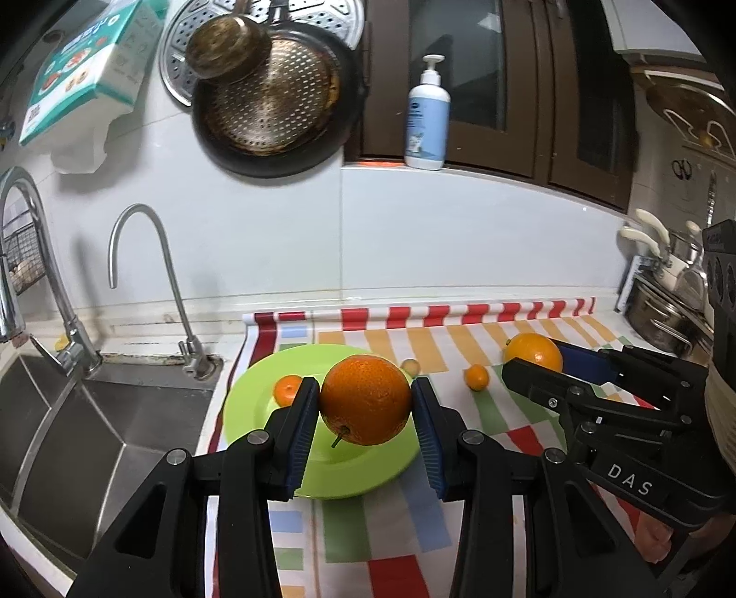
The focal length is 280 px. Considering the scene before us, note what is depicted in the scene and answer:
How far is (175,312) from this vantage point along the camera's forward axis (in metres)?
0.408

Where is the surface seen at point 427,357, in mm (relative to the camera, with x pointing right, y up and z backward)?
(91, -65, -401)

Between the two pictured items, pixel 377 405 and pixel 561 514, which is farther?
pixel 377 405

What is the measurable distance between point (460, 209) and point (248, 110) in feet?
1.084

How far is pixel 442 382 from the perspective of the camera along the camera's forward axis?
1.174 ft

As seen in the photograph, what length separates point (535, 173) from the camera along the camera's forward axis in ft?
1.429

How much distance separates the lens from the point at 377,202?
37.8cm

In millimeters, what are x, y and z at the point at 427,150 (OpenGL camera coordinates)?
(90, 234, -352)

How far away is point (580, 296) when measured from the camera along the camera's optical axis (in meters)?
0.507

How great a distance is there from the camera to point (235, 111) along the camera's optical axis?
0.246 m

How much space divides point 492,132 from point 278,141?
372 mm

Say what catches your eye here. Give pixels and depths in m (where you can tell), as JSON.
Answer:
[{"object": "large orange", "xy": [365, 405], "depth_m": 0.106}, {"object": "lime-green plate", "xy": [255, 416], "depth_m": 0.278}, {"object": "steel sink", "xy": [69, 414]}]

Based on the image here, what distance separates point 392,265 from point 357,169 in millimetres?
157

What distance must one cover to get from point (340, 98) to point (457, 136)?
0.234 meters

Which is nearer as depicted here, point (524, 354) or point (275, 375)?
point (524, 354)

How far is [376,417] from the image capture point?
0.347 ft

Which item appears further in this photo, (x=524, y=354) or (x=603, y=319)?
(x=603, y=319)

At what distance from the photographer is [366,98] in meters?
0.350
